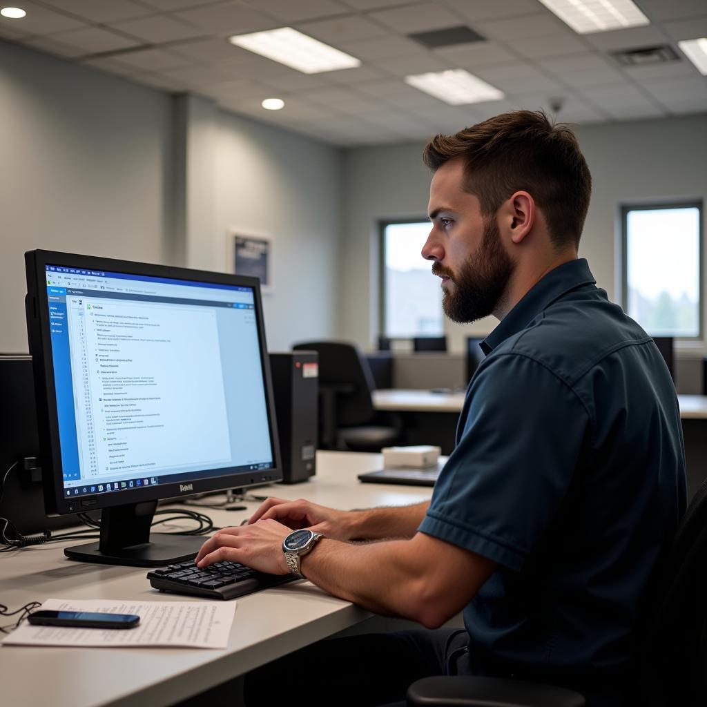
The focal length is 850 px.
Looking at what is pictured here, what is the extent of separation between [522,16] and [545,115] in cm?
383

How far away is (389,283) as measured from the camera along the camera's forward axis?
8.39 meters

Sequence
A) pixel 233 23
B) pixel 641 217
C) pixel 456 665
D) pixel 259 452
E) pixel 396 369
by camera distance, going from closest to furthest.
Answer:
pixel 456 665, pixel 259 452, pixel 233 23, pixel 396 369, pixel 641 217

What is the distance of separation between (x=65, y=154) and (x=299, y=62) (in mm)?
1619

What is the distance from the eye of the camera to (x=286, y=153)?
754 cm

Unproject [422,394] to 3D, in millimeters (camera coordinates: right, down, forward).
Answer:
(416, 249, 5164)

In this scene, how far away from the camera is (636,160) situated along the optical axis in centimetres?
708

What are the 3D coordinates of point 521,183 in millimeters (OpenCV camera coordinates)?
(230, -231, 1164)

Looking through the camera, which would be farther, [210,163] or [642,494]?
[210,163]

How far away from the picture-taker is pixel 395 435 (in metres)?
4.92

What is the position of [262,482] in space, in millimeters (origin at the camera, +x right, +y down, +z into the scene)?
(-156, 222, 1469)

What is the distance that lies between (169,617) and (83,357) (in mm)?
390

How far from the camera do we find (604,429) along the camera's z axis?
0.96 meters

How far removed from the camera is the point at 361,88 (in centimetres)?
616

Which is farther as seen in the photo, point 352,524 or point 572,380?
point 352,524

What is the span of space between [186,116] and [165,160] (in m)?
0.36

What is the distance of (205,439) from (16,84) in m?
4.48

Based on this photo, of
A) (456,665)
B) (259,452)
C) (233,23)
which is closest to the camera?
(456,665)

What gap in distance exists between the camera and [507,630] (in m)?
0.99

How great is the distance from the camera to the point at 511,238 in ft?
3.81

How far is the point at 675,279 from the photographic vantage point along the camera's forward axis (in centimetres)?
721

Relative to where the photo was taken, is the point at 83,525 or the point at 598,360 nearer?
the point at 598,360

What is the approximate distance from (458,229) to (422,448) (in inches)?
42.2
